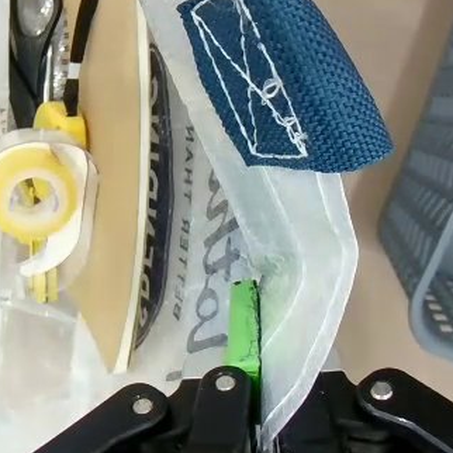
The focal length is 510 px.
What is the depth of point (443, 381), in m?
0.317
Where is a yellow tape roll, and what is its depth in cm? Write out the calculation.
Position in the image: (26, 221)
Opposite edges: (33, 148), (33, 241)
Size in pixels = 241 − 148 = 93 px
True size ≈ 3.9 cm
Distance = focal length × true size ÷ size in pixels = 510 × 3.9 ÷ 93 = 21.4 cm
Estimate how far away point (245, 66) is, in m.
0.103
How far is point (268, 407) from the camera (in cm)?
10.2
